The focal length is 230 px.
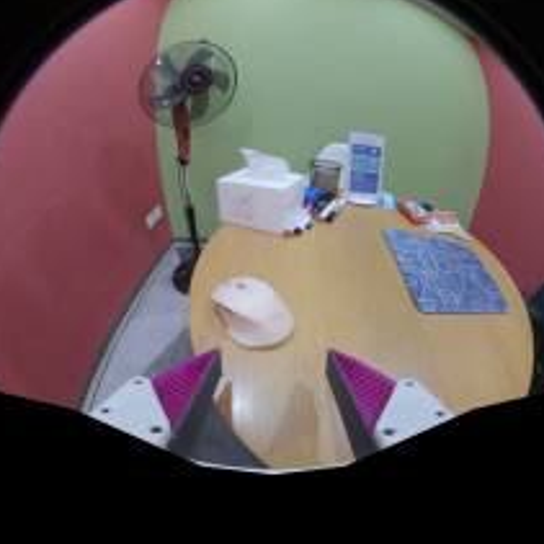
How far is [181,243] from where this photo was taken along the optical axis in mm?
1704

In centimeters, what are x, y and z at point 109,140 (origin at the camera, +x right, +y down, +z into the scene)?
(-81.9, -65.7, 74.5)

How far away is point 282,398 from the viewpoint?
0.644 ft

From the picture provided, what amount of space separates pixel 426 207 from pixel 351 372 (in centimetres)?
69.9

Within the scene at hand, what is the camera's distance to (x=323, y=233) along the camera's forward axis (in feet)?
1.44

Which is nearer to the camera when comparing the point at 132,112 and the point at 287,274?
the point at 287,274

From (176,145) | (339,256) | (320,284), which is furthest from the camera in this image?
(176,145)

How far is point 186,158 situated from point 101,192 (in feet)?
1.55

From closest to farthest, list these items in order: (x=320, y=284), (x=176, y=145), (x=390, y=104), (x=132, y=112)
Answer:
(x=320, y=284) < (x=132, y=112) < (x=390, y=104) < (x=176, y=145)

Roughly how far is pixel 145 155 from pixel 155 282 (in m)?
0.84

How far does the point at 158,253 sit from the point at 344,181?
1.31 metres

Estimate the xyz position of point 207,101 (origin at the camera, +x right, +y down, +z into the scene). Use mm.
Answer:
(-275, -720, 721)

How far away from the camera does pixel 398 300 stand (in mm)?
297

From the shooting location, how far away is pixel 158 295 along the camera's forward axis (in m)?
1.30

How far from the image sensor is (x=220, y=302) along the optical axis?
247mm

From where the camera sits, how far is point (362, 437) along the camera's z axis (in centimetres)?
7.1

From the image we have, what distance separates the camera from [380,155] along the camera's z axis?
0.49 meters

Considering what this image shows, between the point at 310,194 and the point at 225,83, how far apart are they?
2.412 feet

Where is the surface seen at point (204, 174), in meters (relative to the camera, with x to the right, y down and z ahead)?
(-0.436, -0.634, 1.323)

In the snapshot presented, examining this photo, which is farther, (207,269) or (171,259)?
(171,259)

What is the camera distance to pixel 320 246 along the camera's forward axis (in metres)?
0.40

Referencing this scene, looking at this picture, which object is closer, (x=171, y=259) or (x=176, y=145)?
(x=176, y=145)

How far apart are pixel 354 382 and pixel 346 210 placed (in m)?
0.50
